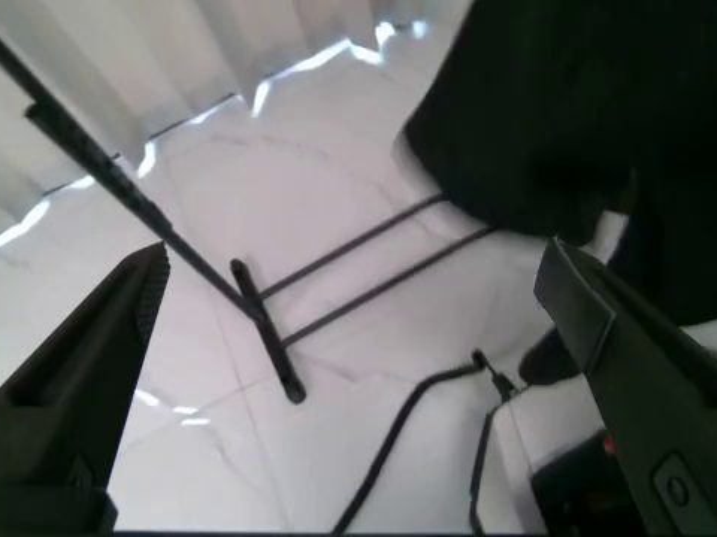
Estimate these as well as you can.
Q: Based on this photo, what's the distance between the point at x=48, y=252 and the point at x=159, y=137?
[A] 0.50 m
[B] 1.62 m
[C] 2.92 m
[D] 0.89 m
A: [A] 0.50 m
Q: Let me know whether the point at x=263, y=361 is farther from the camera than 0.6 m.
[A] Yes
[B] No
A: [A] Yes
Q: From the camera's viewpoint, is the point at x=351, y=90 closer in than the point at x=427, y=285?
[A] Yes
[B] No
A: [B] No
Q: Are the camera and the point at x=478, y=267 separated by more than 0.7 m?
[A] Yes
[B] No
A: [A] Yes
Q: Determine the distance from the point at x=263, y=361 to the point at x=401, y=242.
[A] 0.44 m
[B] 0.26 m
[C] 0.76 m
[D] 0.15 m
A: [A] 0.44 m
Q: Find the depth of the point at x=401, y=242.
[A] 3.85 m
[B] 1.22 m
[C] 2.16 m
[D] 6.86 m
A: [B] 1.22 m
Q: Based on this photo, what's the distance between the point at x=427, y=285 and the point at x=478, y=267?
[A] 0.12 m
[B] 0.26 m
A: [A] 0.12 m
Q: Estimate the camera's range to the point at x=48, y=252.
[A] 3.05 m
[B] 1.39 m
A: [B] 1.39 m
